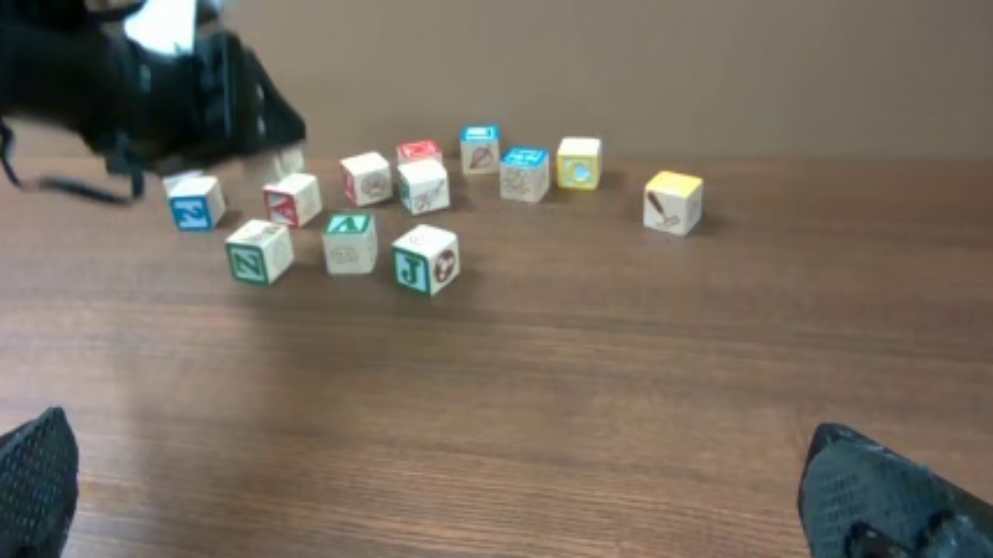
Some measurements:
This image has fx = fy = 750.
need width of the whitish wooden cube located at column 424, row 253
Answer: It's about 40 mm across.
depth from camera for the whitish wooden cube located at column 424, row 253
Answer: Around 455 mm.
